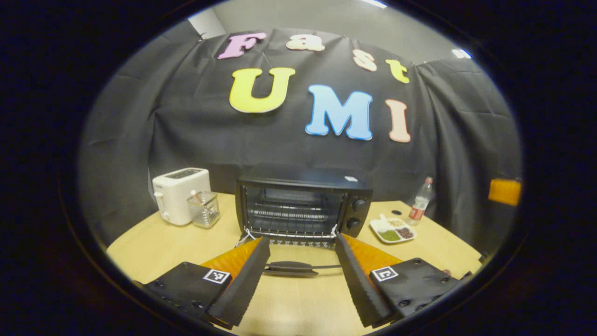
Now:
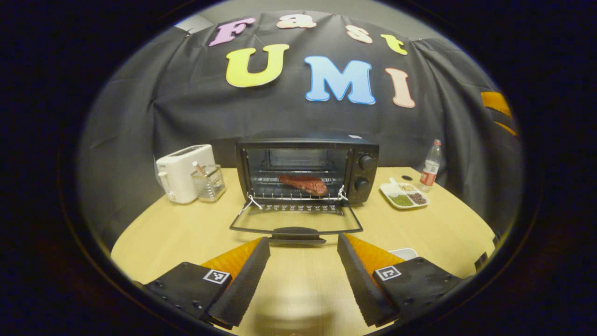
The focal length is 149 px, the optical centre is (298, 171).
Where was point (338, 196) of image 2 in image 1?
[331, 234]
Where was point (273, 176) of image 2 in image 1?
[268, 210]
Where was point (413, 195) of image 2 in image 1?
[401, 230]
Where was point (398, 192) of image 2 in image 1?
[387, 227]
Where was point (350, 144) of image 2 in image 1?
[346, 189]
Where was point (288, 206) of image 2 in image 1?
[283, 242]
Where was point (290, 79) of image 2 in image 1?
[292, 108]
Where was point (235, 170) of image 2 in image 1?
[231, 197]
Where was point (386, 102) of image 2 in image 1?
[382, 137]
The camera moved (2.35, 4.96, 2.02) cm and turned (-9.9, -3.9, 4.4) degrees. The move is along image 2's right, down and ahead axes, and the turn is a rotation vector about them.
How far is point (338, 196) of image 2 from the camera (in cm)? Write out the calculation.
In image 1: (331, 234)
Lens distortion: too large to triangulate
Estimated depth ≈ 39.8 cm
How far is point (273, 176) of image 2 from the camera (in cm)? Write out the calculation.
In image 1: (268, 210)
Lens distortion: too large to triangulate
Estimated depth ≈ 49.6 cm
